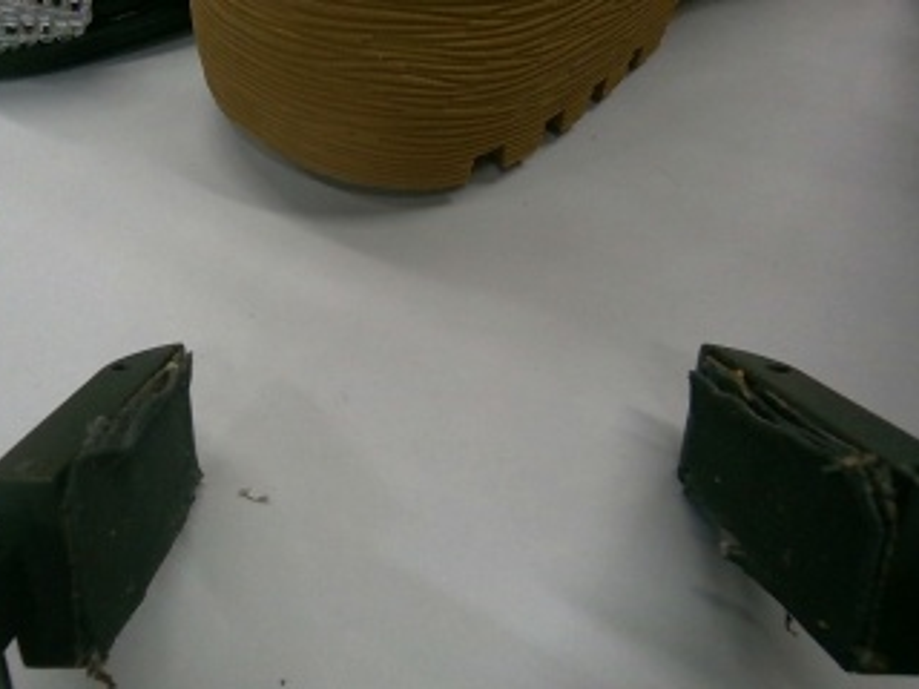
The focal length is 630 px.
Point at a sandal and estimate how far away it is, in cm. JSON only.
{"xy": [392, 90], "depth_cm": 11.3}
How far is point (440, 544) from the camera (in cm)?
9.8
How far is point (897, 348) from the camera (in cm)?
11.7
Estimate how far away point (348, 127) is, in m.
0.120
